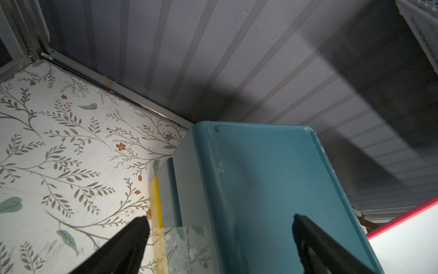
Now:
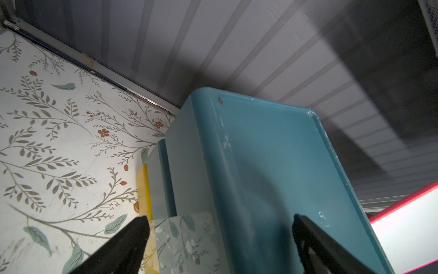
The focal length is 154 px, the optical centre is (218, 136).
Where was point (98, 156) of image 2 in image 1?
[116, 168]
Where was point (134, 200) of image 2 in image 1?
[147, 208]
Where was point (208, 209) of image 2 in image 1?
[206, 223]
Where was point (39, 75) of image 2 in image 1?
[68, 98]
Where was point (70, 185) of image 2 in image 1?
[93, 194]
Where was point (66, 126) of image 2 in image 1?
[89, 142]
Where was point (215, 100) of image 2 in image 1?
[212, 131]
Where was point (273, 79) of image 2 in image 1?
[275, 93]
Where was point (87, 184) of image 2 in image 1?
[107, 193]
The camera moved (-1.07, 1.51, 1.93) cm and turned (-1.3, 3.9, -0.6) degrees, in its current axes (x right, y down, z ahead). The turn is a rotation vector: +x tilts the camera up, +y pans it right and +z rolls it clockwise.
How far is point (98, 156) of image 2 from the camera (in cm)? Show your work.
Same point in image 1: (116, 168)
Lens distortion: small
With the camera's turn undone = (116, 168) rotated by (1.3, -3.9, 0.6) degrees = (100, 165)
Disparity in y = 165 - 156 = 9 px, too small to triangulate
Depth by eye ≈ 23.8 cm
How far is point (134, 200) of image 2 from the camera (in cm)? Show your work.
Same point in image 1: (147, 208)
Lens distortion: small, but non-square pixels can throw off triangulation
Depth by eye ≈ 24.3 cm
